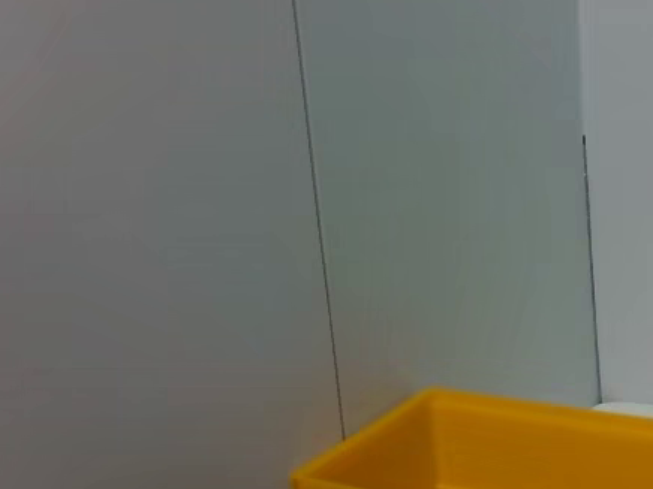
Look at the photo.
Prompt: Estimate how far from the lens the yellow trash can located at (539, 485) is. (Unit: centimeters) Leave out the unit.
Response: 52.8

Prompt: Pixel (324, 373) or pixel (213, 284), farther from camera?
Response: pixel (324, 373)

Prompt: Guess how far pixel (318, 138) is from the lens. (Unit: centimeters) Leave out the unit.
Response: 47.8

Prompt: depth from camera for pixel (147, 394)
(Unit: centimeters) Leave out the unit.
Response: 38.4

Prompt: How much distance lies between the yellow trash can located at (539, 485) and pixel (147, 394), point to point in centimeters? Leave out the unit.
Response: 25.7

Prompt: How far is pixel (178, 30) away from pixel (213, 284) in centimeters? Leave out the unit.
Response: 11.3

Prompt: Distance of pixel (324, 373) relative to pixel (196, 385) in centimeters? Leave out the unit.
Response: 9.7

